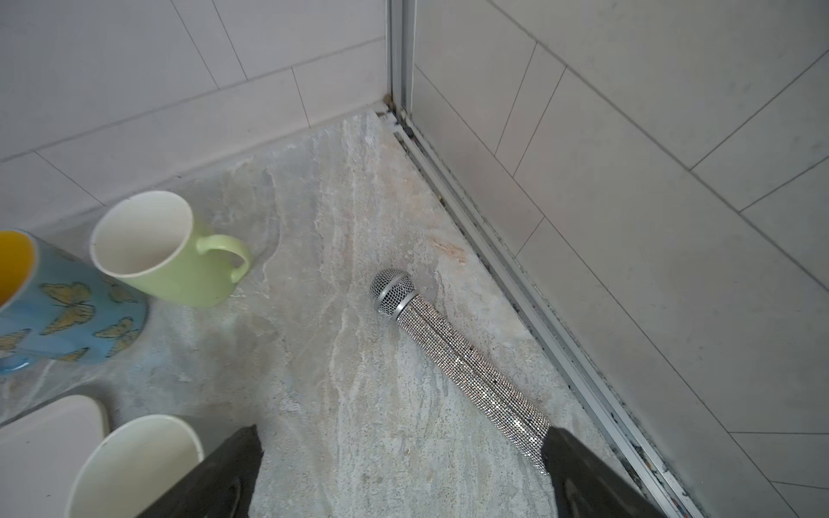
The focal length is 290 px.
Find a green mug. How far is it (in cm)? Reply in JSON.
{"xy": [153, 247], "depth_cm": 28.8}
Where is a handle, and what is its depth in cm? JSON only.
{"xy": [217, 241], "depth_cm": 26.2}
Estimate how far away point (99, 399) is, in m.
0.298
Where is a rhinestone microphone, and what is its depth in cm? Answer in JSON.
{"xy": [398, 301], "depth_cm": 29.2}
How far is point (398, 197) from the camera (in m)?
0.397
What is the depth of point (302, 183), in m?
0.408
